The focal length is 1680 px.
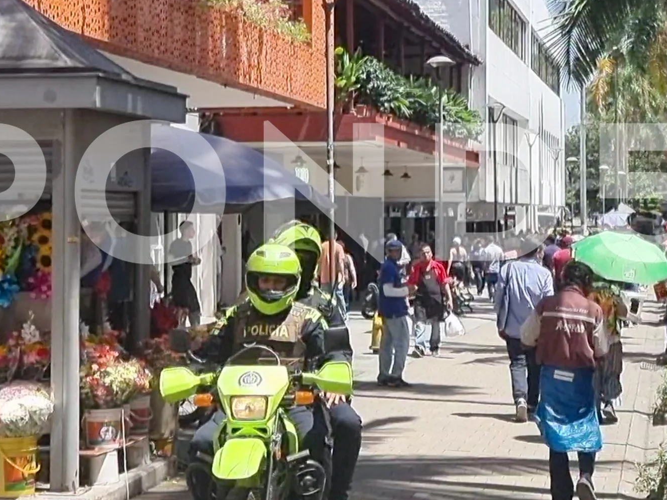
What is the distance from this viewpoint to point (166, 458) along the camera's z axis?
11797mm

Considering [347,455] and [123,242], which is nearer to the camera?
[347,455]

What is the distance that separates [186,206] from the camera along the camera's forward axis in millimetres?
13961

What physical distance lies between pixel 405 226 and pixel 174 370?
130 feet

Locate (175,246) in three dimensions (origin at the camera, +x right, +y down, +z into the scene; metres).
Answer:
(-1.62, -0.03, 17.21)

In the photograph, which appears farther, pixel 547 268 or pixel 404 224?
pixel 404 224

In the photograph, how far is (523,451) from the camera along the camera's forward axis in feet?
43.8

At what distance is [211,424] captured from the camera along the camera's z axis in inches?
294

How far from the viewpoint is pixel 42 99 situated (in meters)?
9.83

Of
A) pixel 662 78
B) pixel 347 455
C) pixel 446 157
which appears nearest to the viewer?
pixel 347 455

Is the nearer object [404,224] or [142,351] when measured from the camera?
[142,351]

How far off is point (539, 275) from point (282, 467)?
296 inches

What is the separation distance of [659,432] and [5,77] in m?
7.33

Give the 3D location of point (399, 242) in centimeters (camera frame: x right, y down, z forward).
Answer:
(79, -9, 2014)

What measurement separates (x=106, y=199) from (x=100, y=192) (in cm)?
40

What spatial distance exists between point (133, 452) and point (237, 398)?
4144 millimetres

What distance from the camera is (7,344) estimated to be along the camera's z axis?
10.6 meters

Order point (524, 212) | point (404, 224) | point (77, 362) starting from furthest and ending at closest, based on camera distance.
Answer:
point (524, 212)
point (404, 224)
point (77, 362)

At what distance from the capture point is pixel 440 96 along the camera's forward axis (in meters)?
36.7

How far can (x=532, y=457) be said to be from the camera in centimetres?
1297

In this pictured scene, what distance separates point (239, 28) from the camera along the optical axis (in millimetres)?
20206

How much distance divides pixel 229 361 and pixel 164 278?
10485mm

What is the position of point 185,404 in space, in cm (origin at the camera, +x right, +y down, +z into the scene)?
(-68, 71, 776)
